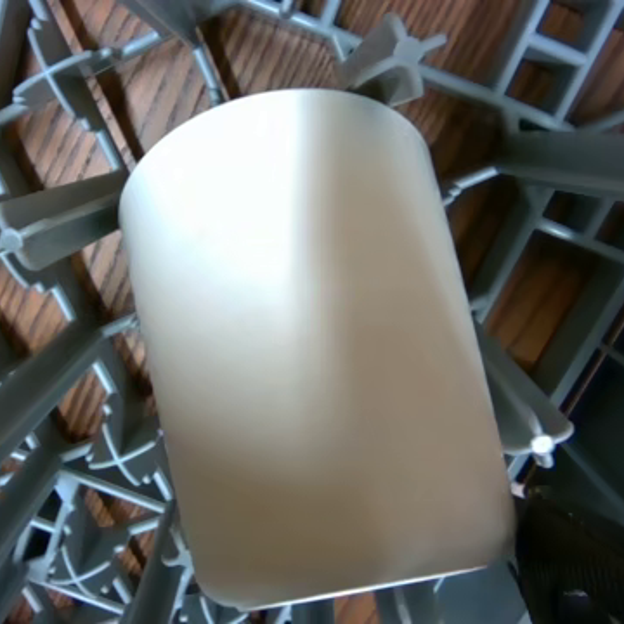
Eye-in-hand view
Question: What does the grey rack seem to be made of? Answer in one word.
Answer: Plastic

Question: Tell me how much farther the gripper must advance to line up with the white cup located at (304, 330).
Answer: 1 cm.

Question: Side offset from my fingertips to the white cup located at (304, 330)?
Answer: Right: 1 cm.

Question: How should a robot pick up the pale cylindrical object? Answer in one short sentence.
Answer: Grip it gently across its rounded sides and lift it clear of the prongs around it.

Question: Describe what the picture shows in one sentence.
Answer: A smooth, pale, cup-like cylinder lies on its side in a grey rack with prongs, with a wood-grain surface visible beneath it.

